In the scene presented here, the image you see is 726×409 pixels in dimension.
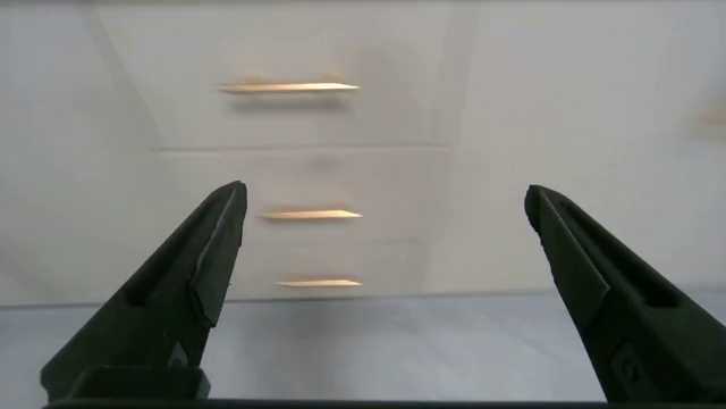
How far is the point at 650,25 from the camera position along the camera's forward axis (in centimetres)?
44.1

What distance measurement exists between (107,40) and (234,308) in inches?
27.69

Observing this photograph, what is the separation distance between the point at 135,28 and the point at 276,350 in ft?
2.438

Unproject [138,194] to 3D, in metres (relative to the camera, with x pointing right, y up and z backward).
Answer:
(-0.356, 0.016, -0.591)

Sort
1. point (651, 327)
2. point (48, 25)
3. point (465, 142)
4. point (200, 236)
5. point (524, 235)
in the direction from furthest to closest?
point (524, 235) → point (465, 142) → point (48, 25) → point (200, 236) → point (651, 327)

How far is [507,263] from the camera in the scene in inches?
32.76

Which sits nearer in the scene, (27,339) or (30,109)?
(30,109)

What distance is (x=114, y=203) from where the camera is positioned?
60.5 centimetres

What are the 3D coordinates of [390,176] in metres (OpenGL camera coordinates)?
(0.048, 0.045, -0.594)

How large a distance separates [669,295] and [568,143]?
564 millimetres

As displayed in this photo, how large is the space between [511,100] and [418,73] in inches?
5.57

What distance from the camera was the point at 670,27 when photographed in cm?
44.3

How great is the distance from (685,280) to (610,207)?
452 mm

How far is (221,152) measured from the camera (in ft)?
1.752

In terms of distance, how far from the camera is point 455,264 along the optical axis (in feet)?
2.697

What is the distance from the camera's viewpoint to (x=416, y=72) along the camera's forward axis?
0.454 metres

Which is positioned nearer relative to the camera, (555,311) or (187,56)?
(187,56)

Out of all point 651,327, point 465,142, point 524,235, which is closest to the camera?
point 651,327

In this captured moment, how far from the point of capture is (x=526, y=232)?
0.735 metres

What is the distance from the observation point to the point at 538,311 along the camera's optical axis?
0.935 meters

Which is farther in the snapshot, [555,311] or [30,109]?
[555,311]

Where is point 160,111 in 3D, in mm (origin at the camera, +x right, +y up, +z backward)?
(-258, 120, -474)

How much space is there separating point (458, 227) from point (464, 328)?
342 mm
